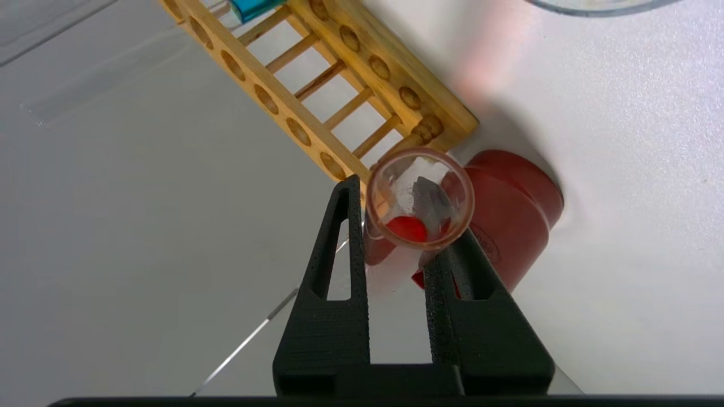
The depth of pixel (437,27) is 20.4 cm.
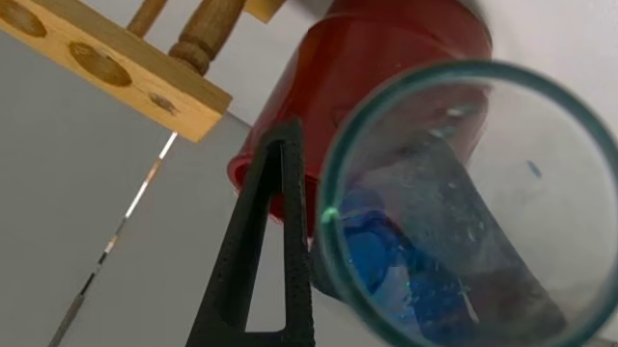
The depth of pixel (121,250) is 39.0 cm.
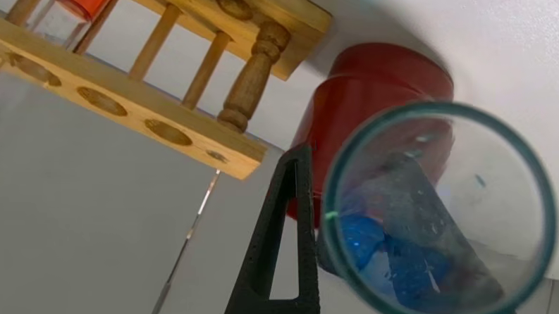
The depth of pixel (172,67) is 36.2 cm.
